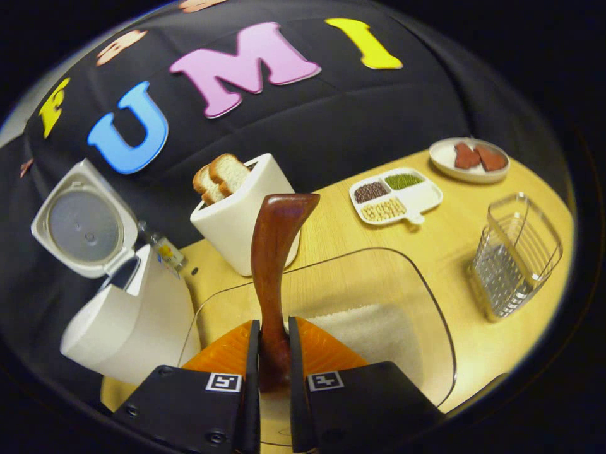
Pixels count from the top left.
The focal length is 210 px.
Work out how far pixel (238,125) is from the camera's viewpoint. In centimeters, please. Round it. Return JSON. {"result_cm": 47}
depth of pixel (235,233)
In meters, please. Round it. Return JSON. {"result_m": 0.29}
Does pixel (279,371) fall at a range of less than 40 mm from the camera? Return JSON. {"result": false}
